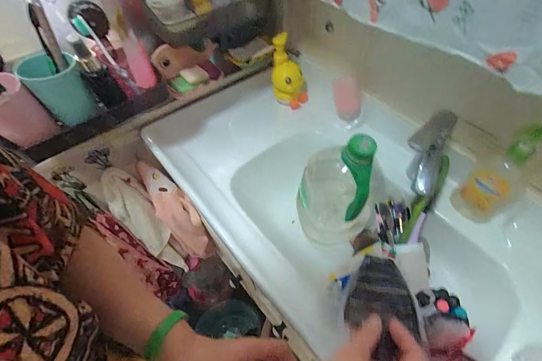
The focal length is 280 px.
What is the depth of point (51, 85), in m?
0.423
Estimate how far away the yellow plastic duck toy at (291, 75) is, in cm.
69.0
